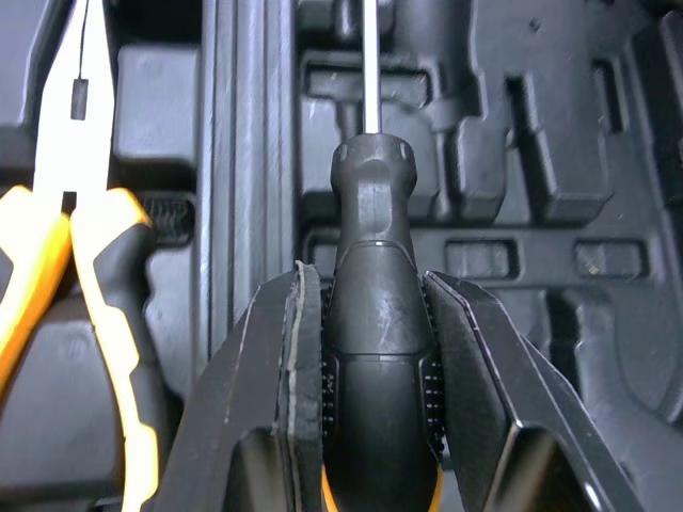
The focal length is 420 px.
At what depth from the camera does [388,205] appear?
9.3 cm

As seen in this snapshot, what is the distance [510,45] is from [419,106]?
0.126 ft

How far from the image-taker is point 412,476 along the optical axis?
70mm

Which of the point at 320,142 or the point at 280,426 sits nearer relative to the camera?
the point at 280,426

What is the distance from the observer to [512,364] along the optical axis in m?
0.061

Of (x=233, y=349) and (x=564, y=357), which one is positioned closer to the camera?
(x=233, y=349)

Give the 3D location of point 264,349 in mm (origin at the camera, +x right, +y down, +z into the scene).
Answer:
(-12, 14, 63)

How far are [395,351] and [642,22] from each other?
15.7 centimetres

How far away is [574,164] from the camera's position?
0.428 feet

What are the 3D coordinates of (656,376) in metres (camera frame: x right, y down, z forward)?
(0.095, 0.037, 0.125)

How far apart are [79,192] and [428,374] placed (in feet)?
0.326

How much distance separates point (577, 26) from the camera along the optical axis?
14.2cm

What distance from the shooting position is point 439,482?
0.076m

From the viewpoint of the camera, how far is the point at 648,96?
0.143m

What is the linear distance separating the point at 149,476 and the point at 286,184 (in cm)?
7.6

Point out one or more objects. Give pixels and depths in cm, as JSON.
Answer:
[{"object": "black screwdriver", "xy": [369, 213], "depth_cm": 9.2}]

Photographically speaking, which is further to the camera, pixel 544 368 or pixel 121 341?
pixel 121 341

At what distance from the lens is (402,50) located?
0.134 meters
